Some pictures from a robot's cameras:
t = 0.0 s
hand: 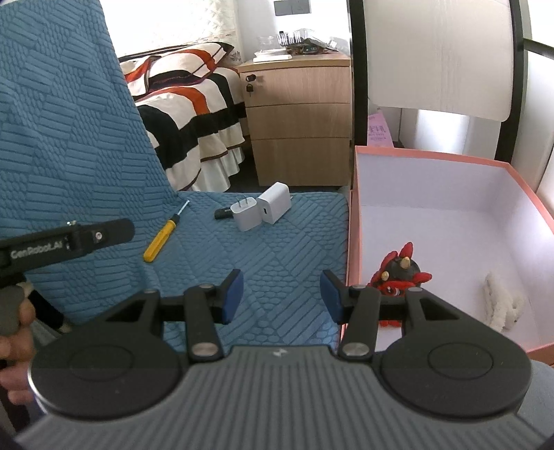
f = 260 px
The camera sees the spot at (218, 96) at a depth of 86 centimeters.
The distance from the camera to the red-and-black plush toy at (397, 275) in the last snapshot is 24 centimeters.
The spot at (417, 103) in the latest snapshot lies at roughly 36 centimeters from the camera.
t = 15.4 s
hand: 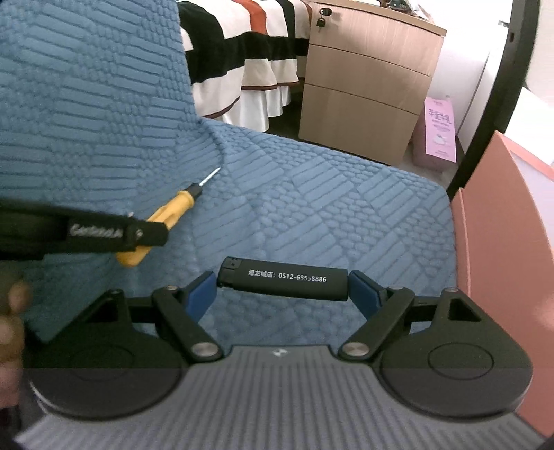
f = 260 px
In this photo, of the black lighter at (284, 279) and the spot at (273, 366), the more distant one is the black lighter at (284, 279).
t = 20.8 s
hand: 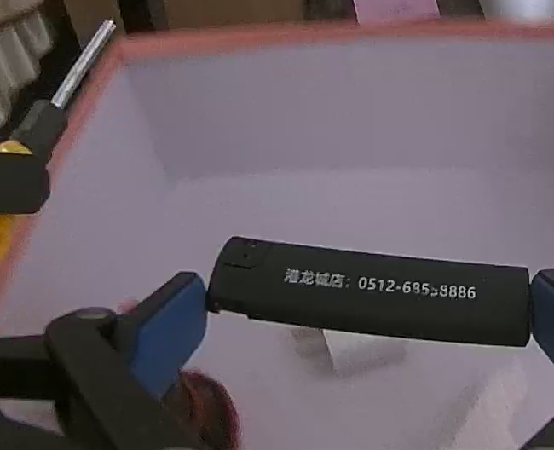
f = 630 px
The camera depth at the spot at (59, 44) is 113 centimeters.
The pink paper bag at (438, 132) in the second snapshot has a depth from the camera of 91 centimeters.
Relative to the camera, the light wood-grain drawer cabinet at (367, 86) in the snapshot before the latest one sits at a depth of 74 centimeters.
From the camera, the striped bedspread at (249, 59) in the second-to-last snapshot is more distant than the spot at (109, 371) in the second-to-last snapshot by 49 centimeters.
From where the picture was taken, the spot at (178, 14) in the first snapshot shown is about 92 centimeters away.
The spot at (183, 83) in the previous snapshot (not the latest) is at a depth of 31 centimeters.
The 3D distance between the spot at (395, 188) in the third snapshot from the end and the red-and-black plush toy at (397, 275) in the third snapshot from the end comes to 22 centimeters.
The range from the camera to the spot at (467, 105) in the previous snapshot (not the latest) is 95 centimeters.
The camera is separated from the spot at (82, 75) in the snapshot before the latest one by 17 centimeters.
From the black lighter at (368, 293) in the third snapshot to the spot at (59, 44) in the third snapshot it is 114 centimeters.
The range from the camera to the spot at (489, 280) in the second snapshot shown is 15 centimeters.
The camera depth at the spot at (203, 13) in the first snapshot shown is 92 centimeters.
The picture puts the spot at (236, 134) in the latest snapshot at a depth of 44 centimeters.
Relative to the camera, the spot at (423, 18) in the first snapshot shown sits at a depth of 27 centimeters.
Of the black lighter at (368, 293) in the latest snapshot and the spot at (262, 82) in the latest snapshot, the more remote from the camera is the spot at (262, 82) in the latest snapshot.
